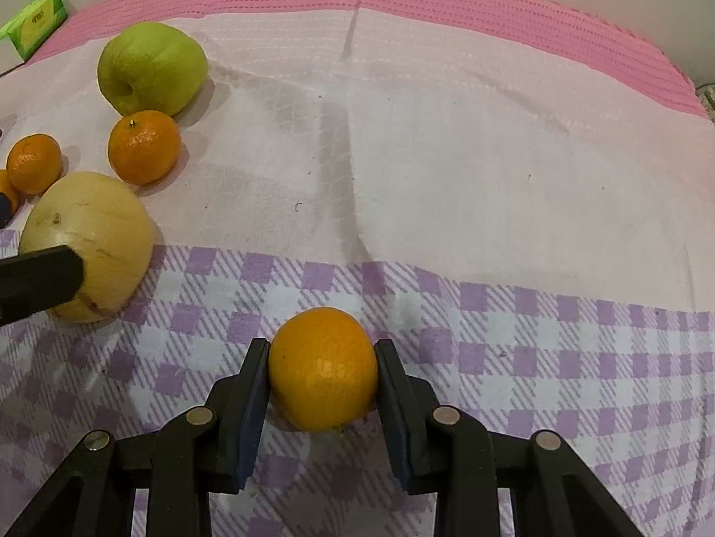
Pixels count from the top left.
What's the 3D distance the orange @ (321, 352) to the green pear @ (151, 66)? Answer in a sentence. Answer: The estimated distance from the green pear @ (151, 66) to the orange @ (321, 352) is 16.1 centimeters.
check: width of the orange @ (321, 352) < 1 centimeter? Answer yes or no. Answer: No
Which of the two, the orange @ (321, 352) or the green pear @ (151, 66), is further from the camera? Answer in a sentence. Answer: In this photo, of the orange @ (321, 352) and the green pear @ (151, 66), the more distant one is the green pear.
